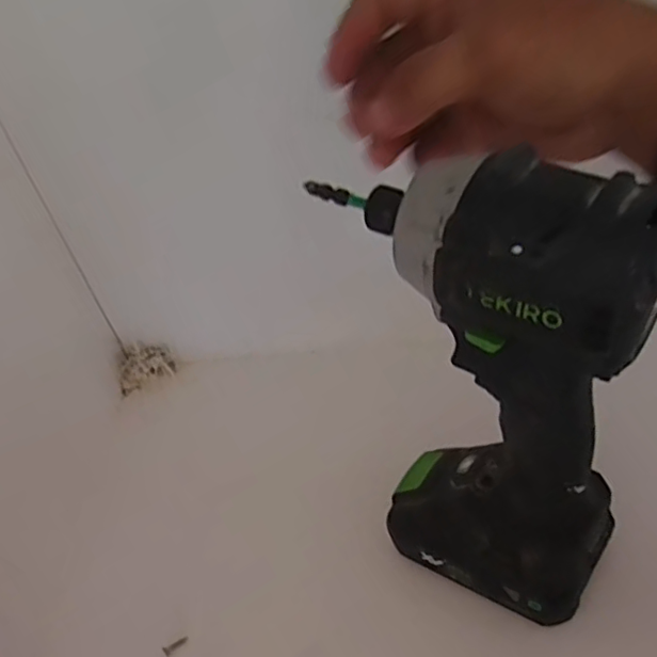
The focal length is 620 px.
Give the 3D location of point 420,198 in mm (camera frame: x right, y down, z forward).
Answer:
(35, -43, 232)

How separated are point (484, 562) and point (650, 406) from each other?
176 mm

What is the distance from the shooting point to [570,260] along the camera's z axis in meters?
0.198

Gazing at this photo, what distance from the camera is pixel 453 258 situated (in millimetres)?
221

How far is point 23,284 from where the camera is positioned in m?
0.394

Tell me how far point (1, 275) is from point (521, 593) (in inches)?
13.51

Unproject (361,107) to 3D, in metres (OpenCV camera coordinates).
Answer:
(0.016, -0.090, 0.291)

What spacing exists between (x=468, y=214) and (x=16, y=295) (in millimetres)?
286

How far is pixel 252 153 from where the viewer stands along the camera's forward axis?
0.498m

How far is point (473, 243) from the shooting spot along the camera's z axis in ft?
0.705

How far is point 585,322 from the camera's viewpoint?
20.0 centimetres

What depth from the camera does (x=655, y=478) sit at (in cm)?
41.0

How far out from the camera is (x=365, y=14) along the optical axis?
29.6 cm

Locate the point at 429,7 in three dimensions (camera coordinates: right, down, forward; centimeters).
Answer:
(4.5, -12.9, 28.9)

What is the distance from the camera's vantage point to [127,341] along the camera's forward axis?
0.523 metres

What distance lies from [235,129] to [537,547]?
362 millimetres
